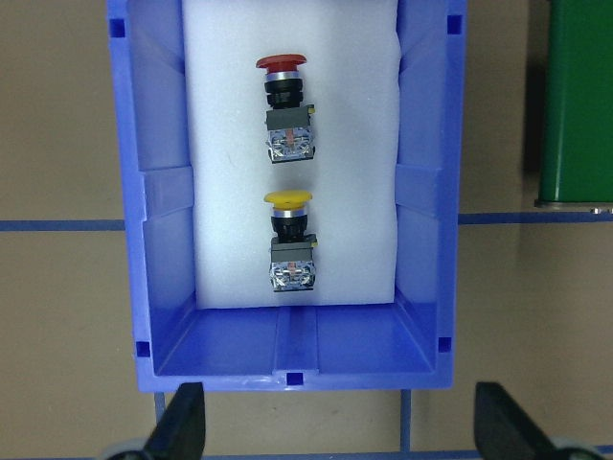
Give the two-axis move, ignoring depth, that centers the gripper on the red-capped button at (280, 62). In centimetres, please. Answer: left 3 cm, up 16 cm
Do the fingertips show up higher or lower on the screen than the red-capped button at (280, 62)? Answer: lower
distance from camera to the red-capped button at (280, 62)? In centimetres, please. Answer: roughly 32 cm
